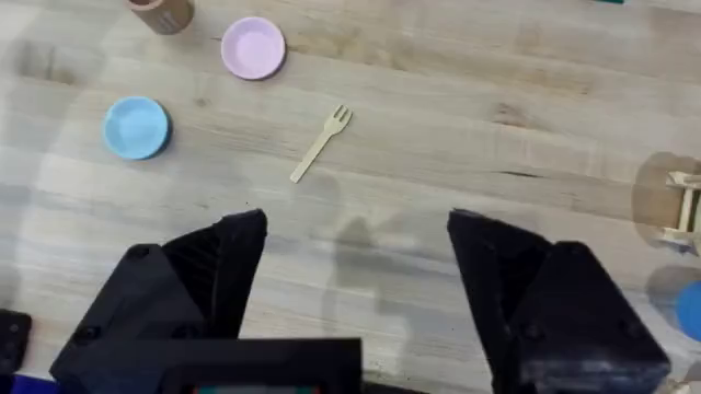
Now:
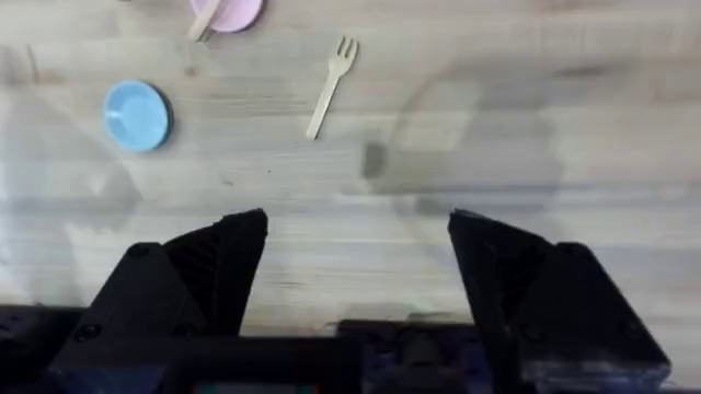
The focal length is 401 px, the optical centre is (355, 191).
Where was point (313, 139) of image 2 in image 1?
[295, 183]
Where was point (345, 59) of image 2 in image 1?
[339, 122]
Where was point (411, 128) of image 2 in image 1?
[382, 190]
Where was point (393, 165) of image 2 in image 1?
[361, 219]
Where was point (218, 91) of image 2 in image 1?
[221, 124]
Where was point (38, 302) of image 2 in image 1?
out of view
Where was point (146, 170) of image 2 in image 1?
[126, 178]
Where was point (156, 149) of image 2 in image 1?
[143, 161]
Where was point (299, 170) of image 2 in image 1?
[275, 207]
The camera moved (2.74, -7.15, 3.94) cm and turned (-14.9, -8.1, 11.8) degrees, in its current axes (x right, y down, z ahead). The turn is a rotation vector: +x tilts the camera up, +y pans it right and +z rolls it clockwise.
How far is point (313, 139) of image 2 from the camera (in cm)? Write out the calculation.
In image 1: (295, 183)
Lens distortion: small
Corrected for the turn = (295, 183) rotated by (14.9, 8.1, -11.8) degrees = (340, 84)
Parallax in y = 84 − 139 = -55 px
Pixels from centre = 84 − 191 = -107 px
Depth = (focal length × move down − pixels from centre × move ahead) ÷ parallax = (401 × (-7.15) − (-107) × 3.94) ÷ (-55) = (-2867.15 − (-421.58)) ÷ (-55) = -2445.57 ÷ (-55) = 44.5 cm
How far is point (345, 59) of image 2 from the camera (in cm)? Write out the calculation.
In image 1: (339, 122)
Lens distortion: small
Corrected for the turn = (339, 122) rotated by (14.9, 8.1, -11.8) degrees = (370, 6)
Parallax in y = 6 − 59 = -53 px
Pixels from centre = 6 − 191 = -185 px
Depth = (focal length × move down − pixels from centre × move ahead) ÷ parallax = (401 × (-7.15) − (-185) × 3.94) ÷ (-53) = (-2867.15 − (-728.9)) ÷ (-53) = -2138.25 ÷ (-53) = 40.3 cm
